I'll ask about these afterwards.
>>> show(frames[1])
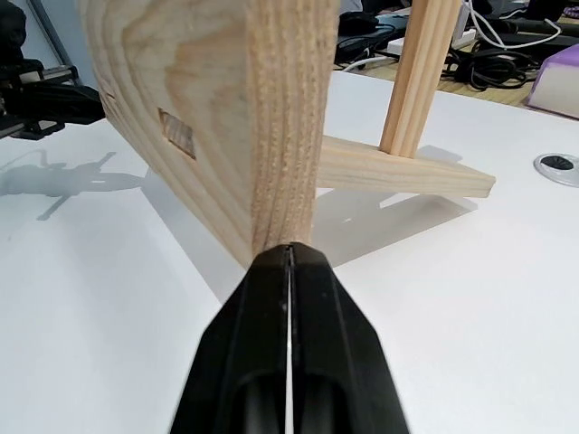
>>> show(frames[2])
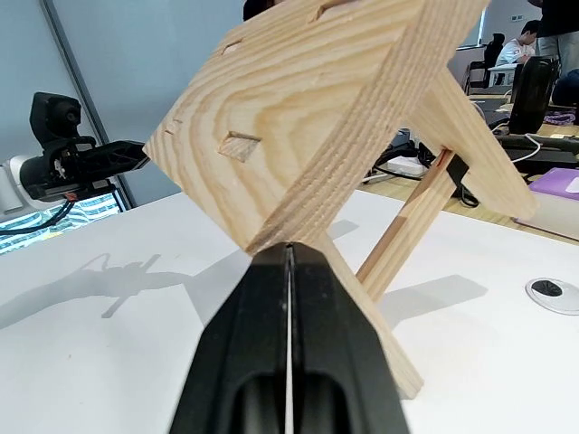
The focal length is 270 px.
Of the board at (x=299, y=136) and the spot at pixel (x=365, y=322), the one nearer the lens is the spot at pixel (x=365, y=322).
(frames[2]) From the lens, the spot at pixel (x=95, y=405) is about 25cm away.
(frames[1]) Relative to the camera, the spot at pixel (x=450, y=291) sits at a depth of 18cm.
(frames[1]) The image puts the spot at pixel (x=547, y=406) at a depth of 13cm.
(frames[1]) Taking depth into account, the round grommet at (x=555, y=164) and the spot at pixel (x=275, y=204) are 33cm apart.
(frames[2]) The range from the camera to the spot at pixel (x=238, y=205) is 12cm.
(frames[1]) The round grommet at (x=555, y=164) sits 27cm from the camera.
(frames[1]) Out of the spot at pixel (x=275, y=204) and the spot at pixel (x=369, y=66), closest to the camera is the spot at pixel (x=275, y=204).
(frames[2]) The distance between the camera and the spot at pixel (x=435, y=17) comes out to 11cm.
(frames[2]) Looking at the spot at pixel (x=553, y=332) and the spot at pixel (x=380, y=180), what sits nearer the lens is the spot at pixel (x=553, y=332).
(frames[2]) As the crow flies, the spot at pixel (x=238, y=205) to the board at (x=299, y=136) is 4cm.
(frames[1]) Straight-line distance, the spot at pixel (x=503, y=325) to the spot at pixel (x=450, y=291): 3cm.
